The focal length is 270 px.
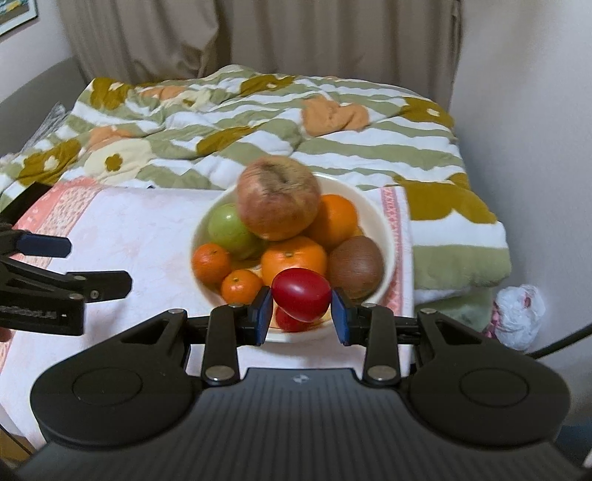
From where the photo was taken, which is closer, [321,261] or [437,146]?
[321,261]

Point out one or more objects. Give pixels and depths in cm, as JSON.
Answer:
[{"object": "crumpled plastic bag", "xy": [518, 314], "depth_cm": 46.2}, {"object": "large reddish apple", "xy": [278, 198], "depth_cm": 20.0}, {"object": "kiwi", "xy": [355, 266], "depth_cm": 21.7}, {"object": "red tomato", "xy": [301, 298], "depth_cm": 13.3}, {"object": "cream bowl", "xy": [384, 225], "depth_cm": 26.6}]

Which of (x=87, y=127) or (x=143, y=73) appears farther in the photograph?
(x=143, y=73)

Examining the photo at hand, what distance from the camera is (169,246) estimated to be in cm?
30.0

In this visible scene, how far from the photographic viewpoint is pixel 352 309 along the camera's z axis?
0.340 feet

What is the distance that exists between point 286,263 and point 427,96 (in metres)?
1.378

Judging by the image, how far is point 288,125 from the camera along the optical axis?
0.745 m

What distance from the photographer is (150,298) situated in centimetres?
25.6

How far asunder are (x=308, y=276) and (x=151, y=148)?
81.6 centimetres

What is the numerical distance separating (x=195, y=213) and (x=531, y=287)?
2.383 ft

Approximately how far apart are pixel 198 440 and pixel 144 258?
303 mm

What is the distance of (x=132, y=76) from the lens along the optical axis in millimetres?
1207

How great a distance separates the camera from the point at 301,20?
102.7cm

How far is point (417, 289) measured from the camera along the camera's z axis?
424 millimetres

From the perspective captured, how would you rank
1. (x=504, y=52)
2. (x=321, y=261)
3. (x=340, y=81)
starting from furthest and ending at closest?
(x=340, y=81), (x=504, y=52), (x=321, y=261)

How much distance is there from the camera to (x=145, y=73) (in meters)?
1.180

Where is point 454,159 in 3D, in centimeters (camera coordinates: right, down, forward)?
(42.6, -18.8, 66.2)

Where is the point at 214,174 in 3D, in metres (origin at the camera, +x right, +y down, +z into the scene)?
(-0.199, -0.126, 0.622)
